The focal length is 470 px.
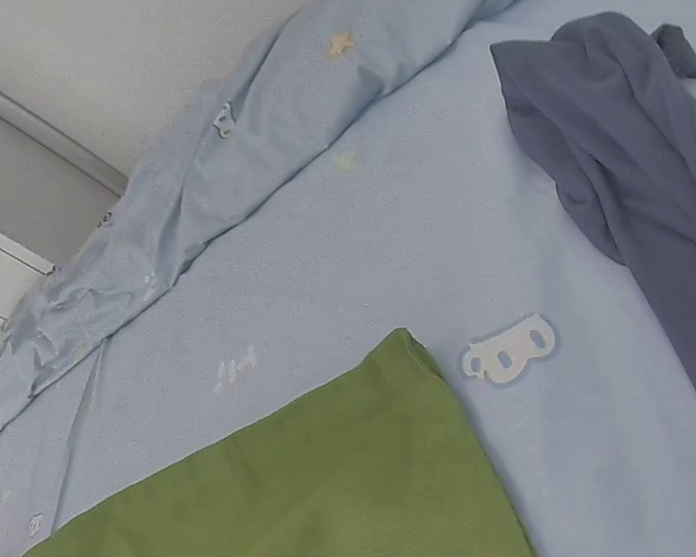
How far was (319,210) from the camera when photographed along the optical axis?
1.492ft

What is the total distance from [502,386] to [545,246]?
8.8 centimetres

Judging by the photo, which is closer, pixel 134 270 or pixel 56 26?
pixel 134 270

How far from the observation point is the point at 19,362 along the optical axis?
0.760 meters

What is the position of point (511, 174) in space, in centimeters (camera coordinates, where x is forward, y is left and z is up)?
(32.8, -10.9, 7.2)

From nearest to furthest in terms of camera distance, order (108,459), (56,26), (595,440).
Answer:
(595,440)
(108,459)
(56,26)

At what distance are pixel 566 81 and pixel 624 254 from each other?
101 millimetres

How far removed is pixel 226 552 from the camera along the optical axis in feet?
0.768

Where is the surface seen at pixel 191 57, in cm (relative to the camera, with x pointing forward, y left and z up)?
(141.4, 43.4, 70.7)

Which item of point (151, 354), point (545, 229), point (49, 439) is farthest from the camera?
point (49, 439)

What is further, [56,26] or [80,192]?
[80,192]

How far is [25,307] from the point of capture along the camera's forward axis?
104.0 cm

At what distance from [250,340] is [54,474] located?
0.377 meters

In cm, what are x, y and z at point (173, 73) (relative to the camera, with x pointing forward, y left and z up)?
(143.2, 50.3, 67.3)

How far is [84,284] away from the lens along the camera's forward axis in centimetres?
67.5

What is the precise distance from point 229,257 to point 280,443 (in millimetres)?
294

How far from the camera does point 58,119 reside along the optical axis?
1.437 metres

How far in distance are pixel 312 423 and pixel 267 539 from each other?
7.2cm

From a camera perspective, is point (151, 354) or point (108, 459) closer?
point (108, 459)

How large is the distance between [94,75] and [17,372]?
1057 millimetres

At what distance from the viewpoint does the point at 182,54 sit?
140.0 cm

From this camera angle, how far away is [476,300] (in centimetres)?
28.2

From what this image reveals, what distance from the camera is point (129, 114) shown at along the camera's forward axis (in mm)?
1491
